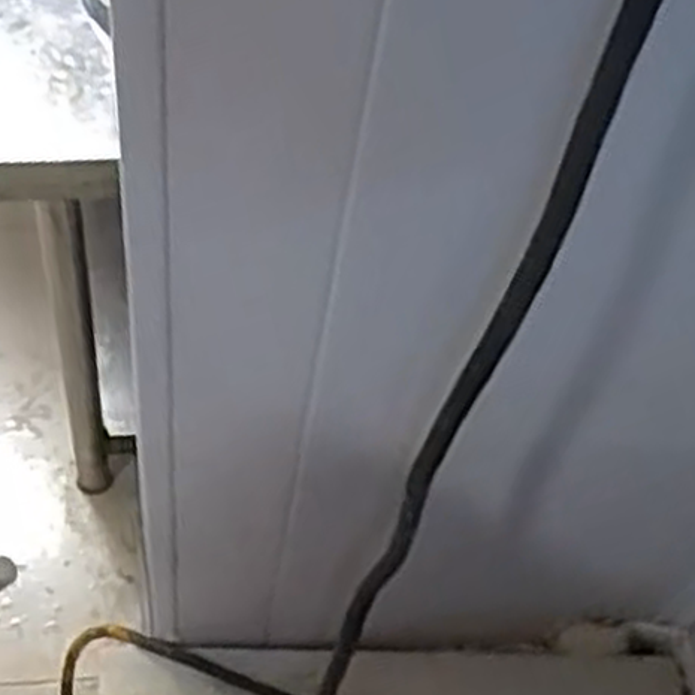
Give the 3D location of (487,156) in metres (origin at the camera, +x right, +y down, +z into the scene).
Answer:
(0.076, -0.105, 0.673)

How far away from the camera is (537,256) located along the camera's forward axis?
2.112ft

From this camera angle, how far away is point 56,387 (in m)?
1.770

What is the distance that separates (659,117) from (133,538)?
108.6cm

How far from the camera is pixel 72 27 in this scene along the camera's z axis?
111.0cm

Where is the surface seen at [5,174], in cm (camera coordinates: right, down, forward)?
(-31.3, -15.9, 103.4)

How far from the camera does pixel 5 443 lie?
1722 millimetres

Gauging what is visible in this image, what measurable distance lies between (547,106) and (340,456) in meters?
0.450

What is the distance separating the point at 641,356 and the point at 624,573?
441 mm

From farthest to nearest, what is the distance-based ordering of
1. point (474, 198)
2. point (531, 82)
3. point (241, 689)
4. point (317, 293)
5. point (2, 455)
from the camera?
1. point (2, 455)
2. point (241, 689)
3. point (317, 293)
4. point (474, 198)
5. point (531, 82)

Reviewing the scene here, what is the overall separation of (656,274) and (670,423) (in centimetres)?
23.2

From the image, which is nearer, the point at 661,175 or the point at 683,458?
the point at 661,175

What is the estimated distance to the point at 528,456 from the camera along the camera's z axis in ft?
3.384

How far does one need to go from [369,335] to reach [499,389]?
0.117m

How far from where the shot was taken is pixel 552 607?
1.332m

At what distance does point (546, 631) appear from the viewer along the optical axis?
1360mm

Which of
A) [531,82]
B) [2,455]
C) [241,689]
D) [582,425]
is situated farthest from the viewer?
[2,455]

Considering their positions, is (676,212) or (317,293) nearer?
(676,212)

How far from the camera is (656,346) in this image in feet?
2.838

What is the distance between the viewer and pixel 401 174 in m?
0.683

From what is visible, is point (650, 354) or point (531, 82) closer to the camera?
point (531, 82)

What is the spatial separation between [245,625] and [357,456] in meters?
0.358

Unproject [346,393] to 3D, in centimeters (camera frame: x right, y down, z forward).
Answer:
(-0.2, 3.8, 92.7)
